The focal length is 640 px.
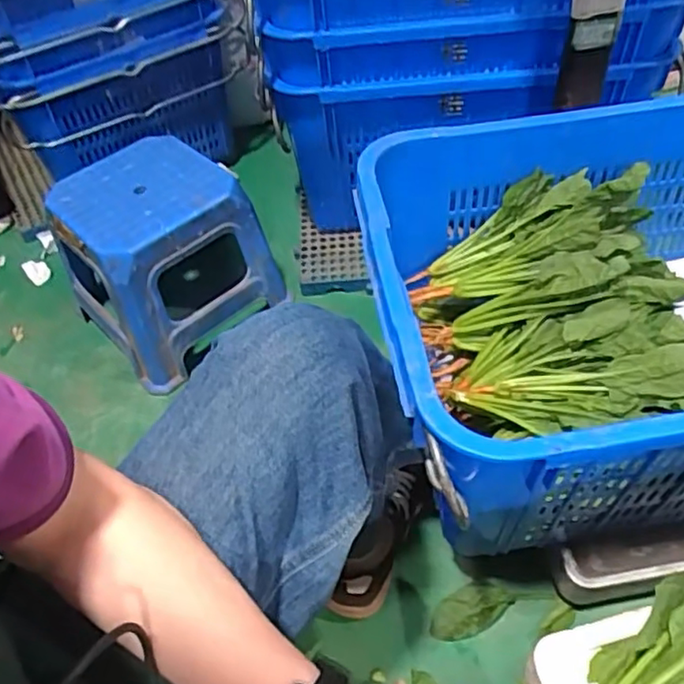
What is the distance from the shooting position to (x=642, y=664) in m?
0.366

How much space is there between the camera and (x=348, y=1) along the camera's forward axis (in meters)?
0.781

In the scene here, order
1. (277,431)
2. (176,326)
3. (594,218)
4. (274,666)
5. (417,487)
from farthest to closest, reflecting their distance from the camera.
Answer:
(176,326), (417,487), (594,218), (277,431), (274,666)

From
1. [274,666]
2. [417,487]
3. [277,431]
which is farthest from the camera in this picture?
[417,487]

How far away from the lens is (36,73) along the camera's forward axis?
100.3 centimetres

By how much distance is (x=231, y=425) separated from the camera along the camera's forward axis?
0.392 m

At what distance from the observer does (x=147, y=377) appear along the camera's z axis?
3.303 ft

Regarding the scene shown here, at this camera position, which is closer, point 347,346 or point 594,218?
point 347,346

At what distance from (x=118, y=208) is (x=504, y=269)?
54.3cm

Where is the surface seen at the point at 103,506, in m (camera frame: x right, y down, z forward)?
(-0.137, 0.094, 0.365)

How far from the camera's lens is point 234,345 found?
1.318 feet

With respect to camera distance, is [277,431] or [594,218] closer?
[277,431]

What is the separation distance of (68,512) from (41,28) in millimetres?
875

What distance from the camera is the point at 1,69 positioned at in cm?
100.8

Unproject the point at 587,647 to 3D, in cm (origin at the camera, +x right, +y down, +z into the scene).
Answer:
(15.4, 19.2, 39.9)

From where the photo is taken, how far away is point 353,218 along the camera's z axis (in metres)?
1.116

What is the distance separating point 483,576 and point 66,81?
96.8cm

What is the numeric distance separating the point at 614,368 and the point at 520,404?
102mm

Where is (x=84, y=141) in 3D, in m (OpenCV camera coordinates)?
(-0.457, -0.355, 1.126)

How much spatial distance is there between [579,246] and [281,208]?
28.99 inches

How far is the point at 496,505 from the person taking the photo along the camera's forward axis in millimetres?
578

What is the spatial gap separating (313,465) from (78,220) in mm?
633

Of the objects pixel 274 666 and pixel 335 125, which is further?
pixel 335 125
